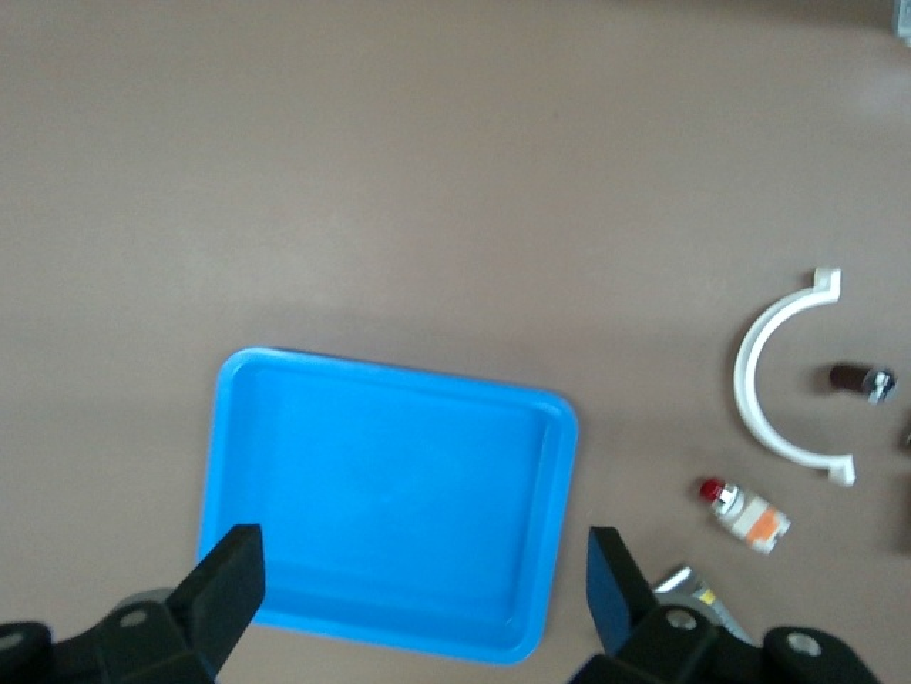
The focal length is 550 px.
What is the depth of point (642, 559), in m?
0.54
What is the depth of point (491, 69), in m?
0.51
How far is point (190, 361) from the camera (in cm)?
53.0
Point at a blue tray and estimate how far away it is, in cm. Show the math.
Location: (403, 490)
Opposite edges: (208, 478), (559, 533)
Span in the image = √((559 - 208)² + (533 - 478)²) = 355 px
Real span ≈ 33.1 cm
Distance from the camera = focal length · real span / span in the image = 550 · 33.1 / 355 = 51.3 cm
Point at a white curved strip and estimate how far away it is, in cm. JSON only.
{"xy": [827, 278], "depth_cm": 50.0}
